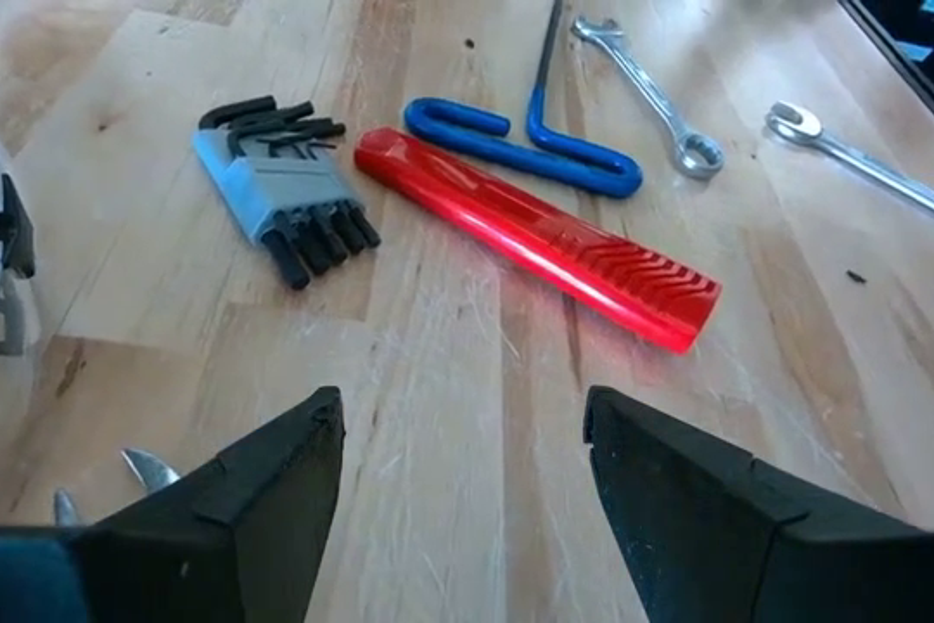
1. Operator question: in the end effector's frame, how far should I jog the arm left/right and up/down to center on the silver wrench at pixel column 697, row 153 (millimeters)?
right 117 and up 38
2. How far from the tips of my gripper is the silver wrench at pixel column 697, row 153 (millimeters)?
212
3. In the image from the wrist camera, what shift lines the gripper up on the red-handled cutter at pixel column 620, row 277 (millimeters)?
right 55 and up 4
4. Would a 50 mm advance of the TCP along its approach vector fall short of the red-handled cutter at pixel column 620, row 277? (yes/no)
yes
